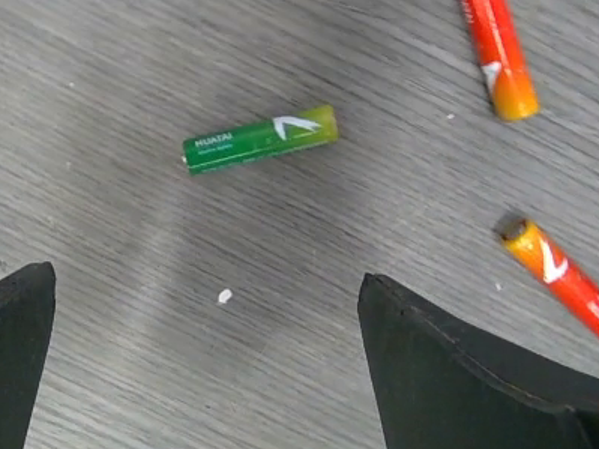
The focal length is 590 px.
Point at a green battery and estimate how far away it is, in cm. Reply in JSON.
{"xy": [261, 137], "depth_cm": 16.1}
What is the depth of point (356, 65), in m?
0.164
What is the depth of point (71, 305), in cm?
18.4
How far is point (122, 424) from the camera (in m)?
0.192
